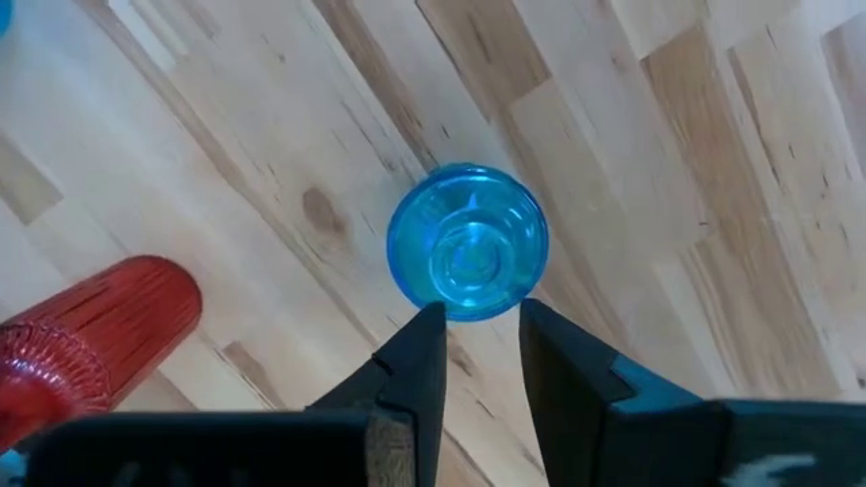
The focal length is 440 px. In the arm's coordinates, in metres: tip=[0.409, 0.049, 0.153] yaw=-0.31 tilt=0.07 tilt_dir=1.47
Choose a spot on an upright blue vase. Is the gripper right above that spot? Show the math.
Upright blue vase: pixel (466, 260)
Going straight down, the gripper lands at: (471, 242)
Offset right in the picture ≈ -0.002 m
Offset up in the picture ≈ -0.007 m
Picture right, in the arm's axes = (cos(yaw), sin(yaw)) = (cos(-0.31), sin(-0.31)) = (0.952, -0.305)
Picture up, in the arm's axes = (-sin(yaw), cos(yaw)) = (0.305, 0.952)
Move = offset right * picture right + offset up * picture up = -0.002 * (0.952, -0.305) + (-0.007) * (0.305, 0.952) = (-0.004, -0.006) m
New position = tip + move = (0.409, 0.049) + (-0.004, -0.006) = (0.405, 0.043) m
Distance to move = sqrt((-0.004)^2 + (-0.006)^2) = 0.007 m
Lined up (within 0.02 m)? 0.007 < 0.02, so yes
